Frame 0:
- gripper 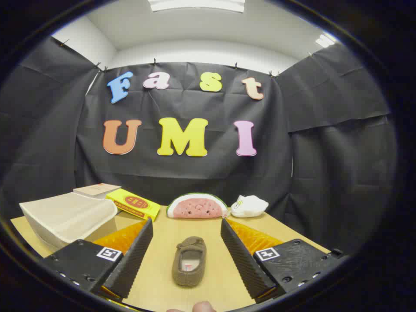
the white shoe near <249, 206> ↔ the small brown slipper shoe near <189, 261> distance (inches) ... 18
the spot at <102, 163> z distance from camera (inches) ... 33
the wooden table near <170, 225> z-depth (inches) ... 21
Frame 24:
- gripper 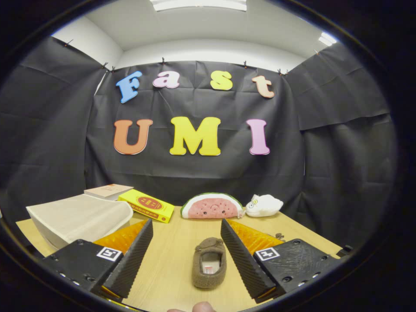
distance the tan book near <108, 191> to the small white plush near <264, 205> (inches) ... 32
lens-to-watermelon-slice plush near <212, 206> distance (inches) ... 24
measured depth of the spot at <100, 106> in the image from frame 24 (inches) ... 34
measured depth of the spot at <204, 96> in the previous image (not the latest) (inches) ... 40
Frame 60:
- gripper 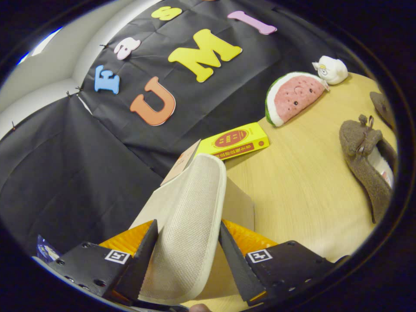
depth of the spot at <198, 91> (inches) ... 29
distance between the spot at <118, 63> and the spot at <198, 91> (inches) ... 27
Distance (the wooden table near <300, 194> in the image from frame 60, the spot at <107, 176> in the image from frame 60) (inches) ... 40
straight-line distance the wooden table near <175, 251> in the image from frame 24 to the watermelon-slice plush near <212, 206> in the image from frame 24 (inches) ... 13
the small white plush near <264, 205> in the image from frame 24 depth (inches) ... 24
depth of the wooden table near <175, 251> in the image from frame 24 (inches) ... 13
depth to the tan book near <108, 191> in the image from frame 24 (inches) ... 23
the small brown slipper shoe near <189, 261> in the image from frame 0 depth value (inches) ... 11
